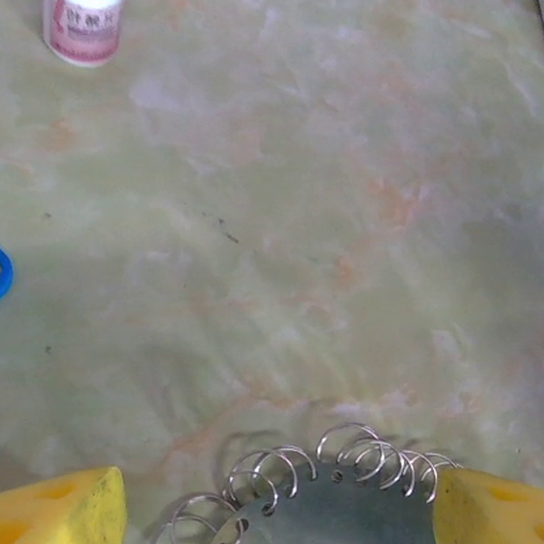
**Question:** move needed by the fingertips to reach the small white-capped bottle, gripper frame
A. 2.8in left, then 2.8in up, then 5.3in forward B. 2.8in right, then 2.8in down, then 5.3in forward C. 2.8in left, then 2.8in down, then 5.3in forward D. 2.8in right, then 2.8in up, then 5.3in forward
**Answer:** A

